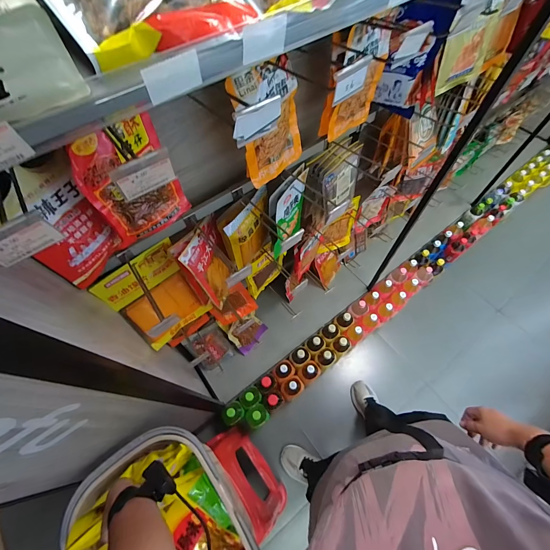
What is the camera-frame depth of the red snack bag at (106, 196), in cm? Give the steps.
Opposite edges: (101, 129), (150, 235)
Real span parallel to the image plane ≈ 20.6 cm
Span in pixels = sqrt((150 - 101)^2 + (235 - 129)^2) = 117 px
Focal length ≈ 280 px
Depth = focal length * real span / span in pixels = 280 * 20.6 / 117 = 49.3 cm
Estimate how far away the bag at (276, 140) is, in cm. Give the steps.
Opposite edges: (256, 65), (283, 171)
Real span parallel to the image plane ≈ 22.6 cm
Span in pixels = sqrt((283 - 256)^2 + (171 - 65)^2) = 109 px
Depth = focal length * real span / span in pixels = 280 * 22.6 / 109 = 58.1 cm
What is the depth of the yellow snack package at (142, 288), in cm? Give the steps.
Opposite edges: (93, 296), (172, 243)
Real span parallel to the image plane ≈ 25.3 cm
Span in pixels = sqrt((172 - 93)^2 + (296 - 243)^2) = 95 px
Depth = focal length * real span / span in pixels = 280 * 25.3 / 95 = 74.6 cm
